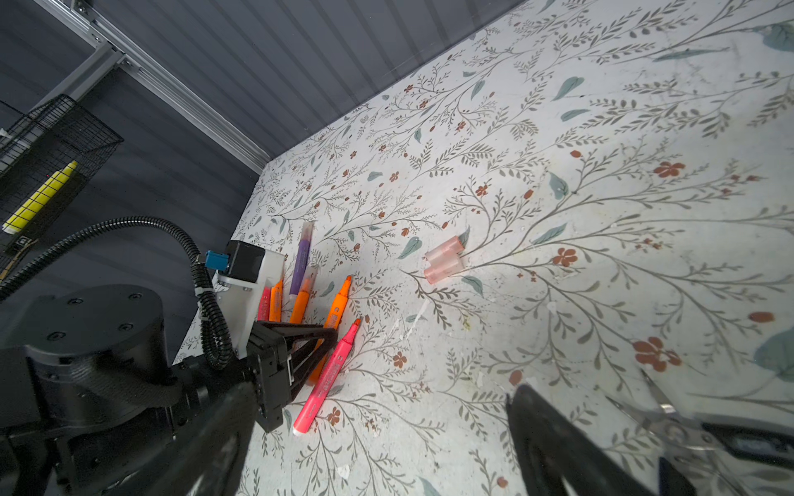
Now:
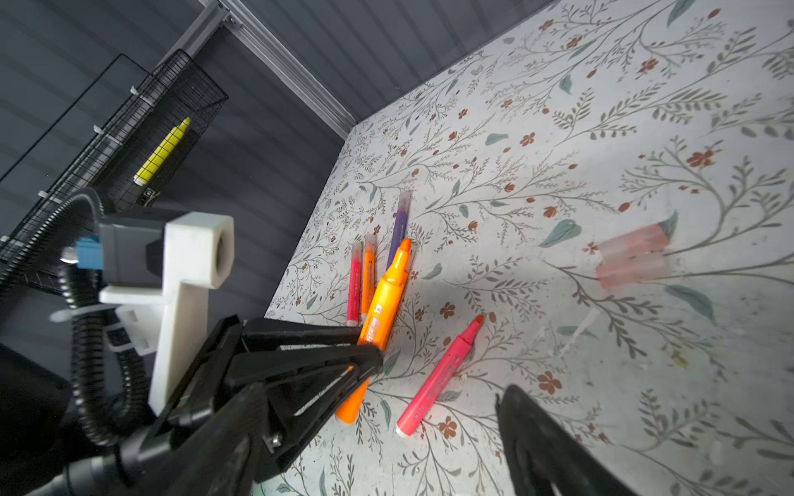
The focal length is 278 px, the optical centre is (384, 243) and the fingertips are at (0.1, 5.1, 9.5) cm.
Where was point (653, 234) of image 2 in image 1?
[453, 242]
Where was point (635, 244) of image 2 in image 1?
[445, 250]
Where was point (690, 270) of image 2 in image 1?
[474, 264]
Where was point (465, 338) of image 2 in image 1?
[347, 339]
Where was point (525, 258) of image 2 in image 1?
[389, 268]
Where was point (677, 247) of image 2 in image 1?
[468, 250]
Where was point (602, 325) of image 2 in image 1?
[430, 310]
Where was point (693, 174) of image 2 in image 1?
[478, 201]
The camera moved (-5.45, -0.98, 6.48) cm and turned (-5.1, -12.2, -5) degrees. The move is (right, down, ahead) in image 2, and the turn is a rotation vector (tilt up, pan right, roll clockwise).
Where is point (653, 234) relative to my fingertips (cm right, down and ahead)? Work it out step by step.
In image 1: (453, 242)
Lens distortion: small
Corrected for the turn = (453, 242) rotated by (5.1, 12.2, 5) degrees = (522, 225)
Disparity in x = 522 − 653 = -131 px
Pixels from centre = 522 − 384 = 138 px
Depth = (focal length × move right − pixels from centre × move ahead) / disparity = (278 × (-5.45) − 138 × 6.48) / (-131) = (-1515.1 − 894.24) / (-131) = -2409.34 / (-131) = 18.4 cm
Right of the camera = (x − centre x) × depth / focal length = (653 − 384) × 18.4 / 278 = 17.8 cm
Down from the camera = (y − centre y) × depth / focal length = (234 − 243) × 18.4 / 278 = -0.6 cm
From the fingertips = (right, down, depth) − fingertips = (17.8, -0.6, 18.4) − (0.1, 5.1, 9.5) = (17.7, -5.7, 8.9) cm
Between the fingers? no
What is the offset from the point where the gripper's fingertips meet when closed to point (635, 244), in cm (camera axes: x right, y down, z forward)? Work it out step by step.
In image 1: (445, 250)
Lens distortion: small
Corrected for the turn = (445, 250) rotated by (5.1, 12.2, 5) degrees = (511, 233)
Disparity in x = 511 − 635 = -124 px
Pixels from centre = 511 − 384 = 127 px
Depth = (focal length × move right − pixels from centre × move ahead) / disparity = (278 × (-5.45) − 127 × 6.48) / (-124) = (-1515.1 − 822.96) / (-124) = -2338.06 / (-124) = 18.9 cm
Right of the camera = (x − centre x) × depth / focal length = (635 − 384) × 18.9 / 278 = 17.1 cm
Down from the camera = (y − centre y) × depth / focal length = (244 − 243) × 18.9 / 278 = 0.1 cm
From the fingertips = (right, down, depth) − fingertips = (17.1, 0.1, 18.9) − (0.1, 5.1, 9.5) = (17.0, -5.0, 9.4) cm
Between the fingers? no
